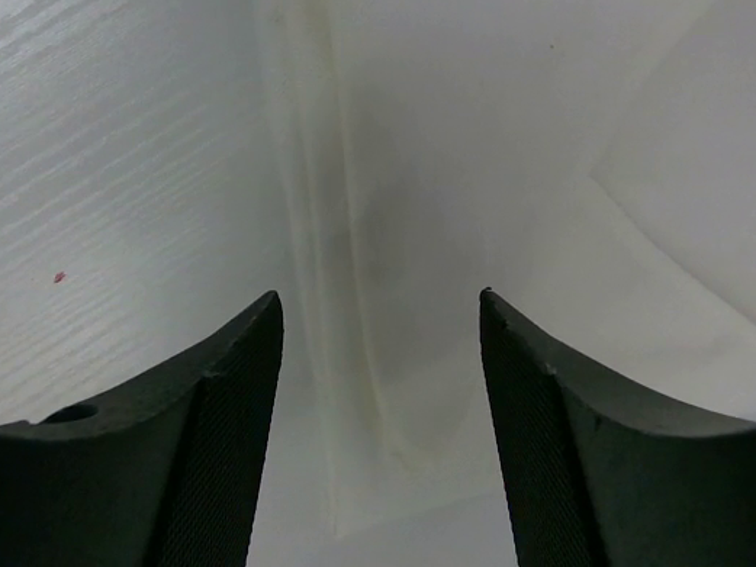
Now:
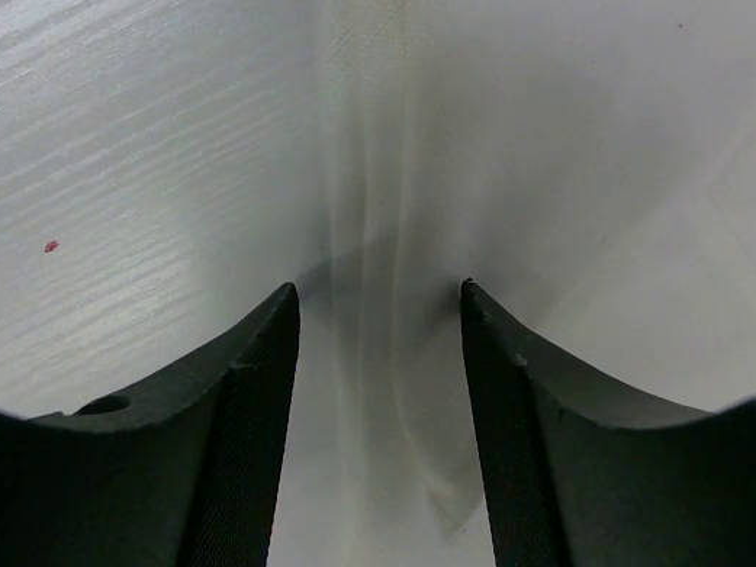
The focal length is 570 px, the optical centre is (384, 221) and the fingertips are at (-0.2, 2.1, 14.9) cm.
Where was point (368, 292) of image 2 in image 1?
[329, 279]
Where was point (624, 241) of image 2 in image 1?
[530, 219]
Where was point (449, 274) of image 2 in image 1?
[399, 259]
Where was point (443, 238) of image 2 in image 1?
[389, 230]
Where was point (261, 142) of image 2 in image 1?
[224, 170]
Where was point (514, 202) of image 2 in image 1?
[442, 195]
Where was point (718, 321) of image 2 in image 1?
[614, 273]
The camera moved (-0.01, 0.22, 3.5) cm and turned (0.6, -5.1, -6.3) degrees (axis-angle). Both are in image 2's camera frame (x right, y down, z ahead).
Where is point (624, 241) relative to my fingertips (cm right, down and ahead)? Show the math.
Same point in image 1: (530, 219)
Lens distortion: small
With the camera's turn undone = (530, 219) rotated by (-0.6, 5.1, 6.3) degrees = (584, 244)
Shift in x = 584 - 624 = -40 px
Pixels from centre = 584 - 384 = 200 px
Depth = (focal length * move right - pixels from centre * move ahead) / shift = (570 * (-0.01) - 200 * 3.5) / (-40) = (-5.7 - 700) / (-40) = -705.7 / (-40) = 17.6 cm
Right of the camera = (x - centre x) * depth / focal length = (624 - 384) * 17.6 / 570 = 7.4 cm
Down from the camera = (y - centre y) * depth / focal length = (241 - 221) * 17.6 / 570 = 0.6 cm
Offset = (right, down, depth) - fingertips = (7.4, 0.6, 17.6) - (-0.2, 2.1, 14.9) = (7.6, -1.5, 2.7) cm
Would closing now pinch that exact spot? no
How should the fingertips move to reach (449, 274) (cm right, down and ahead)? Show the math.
Same point in image 1: (399, 259)
Lens distortion: small
With the camera's turn undone = (399, 259) rotated by (-0.6, 5.1, 6.3) degrees = (445, 269)
Shift in y = 269 - 274 = -5 px, too small to triangulate
Depth ≈ 16.0 cm
Right of the camera = (x - centre x) * depth / focal length = (449 - 384) * 16.0 / 570 = 1.8 cm
Down from the camera = (y - centre y) * depth / focal length = (274 - 221) * 16.0 / 570 = 1.5 cm
Offset = (right, down, depth) - fingertips = (1.8, 1.5, 16.0) - (-0.2, 2.1, 14.9) = (2.0, -0.6, 1.1) cm
Would closing now pinch that exact spot? maybe
